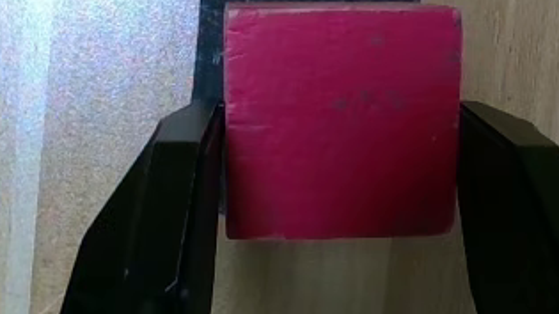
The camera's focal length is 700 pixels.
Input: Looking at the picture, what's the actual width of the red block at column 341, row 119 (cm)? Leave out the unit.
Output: 4
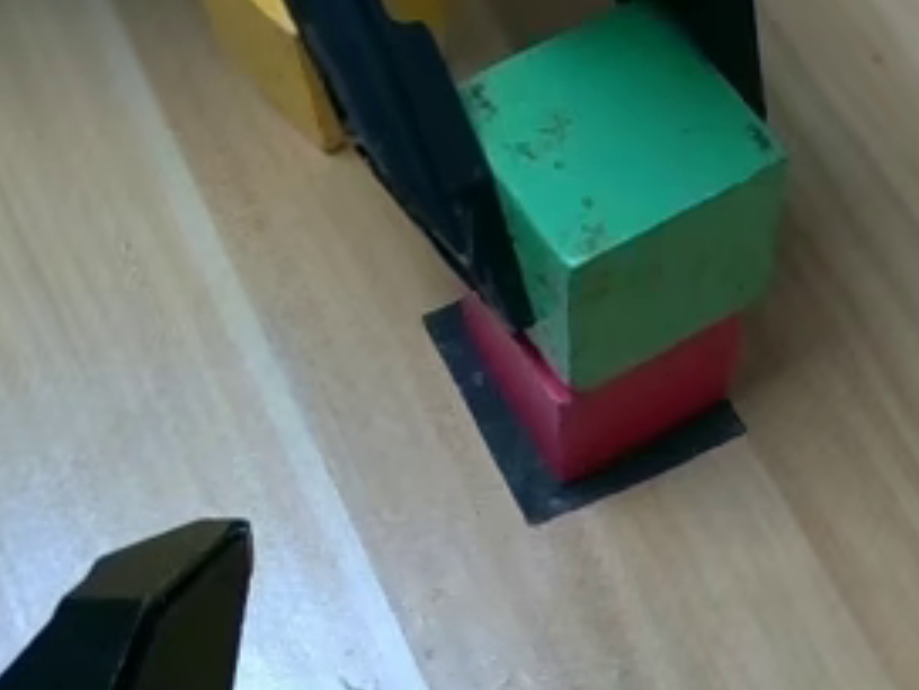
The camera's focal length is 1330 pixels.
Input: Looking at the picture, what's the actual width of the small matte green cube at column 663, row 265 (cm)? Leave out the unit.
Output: 4
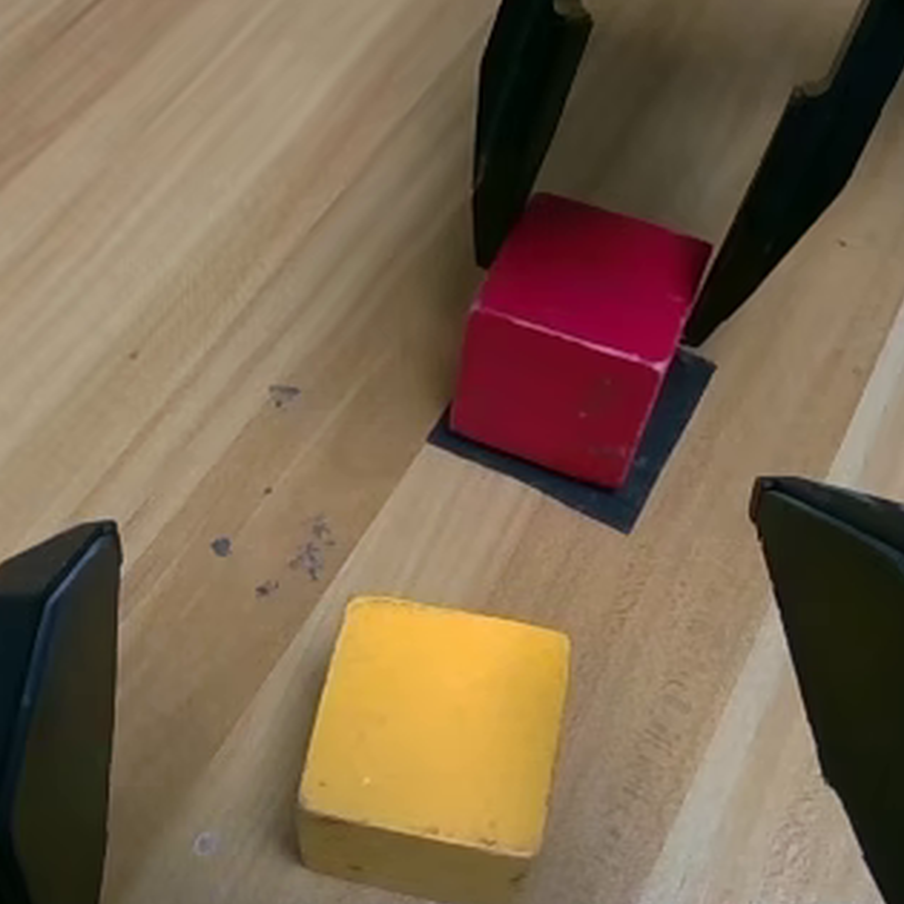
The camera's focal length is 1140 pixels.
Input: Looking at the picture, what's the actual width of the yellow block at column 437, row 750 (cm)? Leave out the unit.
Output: 4
